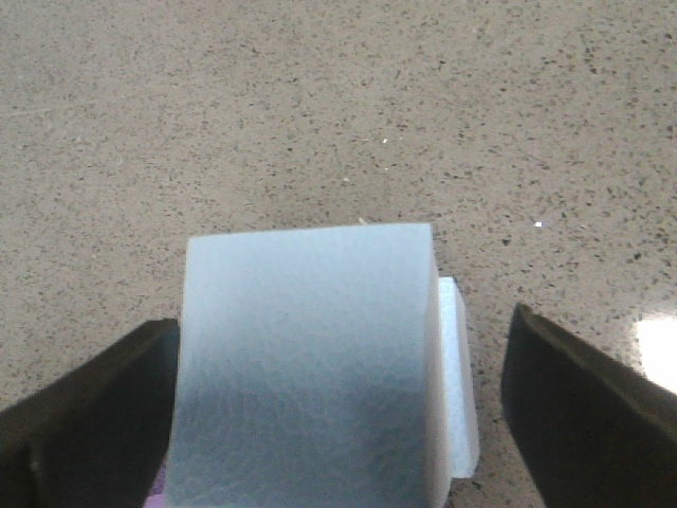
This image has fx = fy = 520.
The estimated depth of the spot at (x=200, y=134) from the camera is 0.296 m.
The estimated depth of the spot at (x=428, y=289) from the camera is 0.112 m.
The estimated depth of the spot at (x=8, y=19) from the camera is 0.377 m.
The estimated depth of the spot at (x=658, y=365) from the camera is 0.199 m.
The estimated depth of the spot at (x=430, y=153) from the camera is 0.251 m.
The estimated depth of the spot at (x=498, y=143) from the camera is 0.243 m.
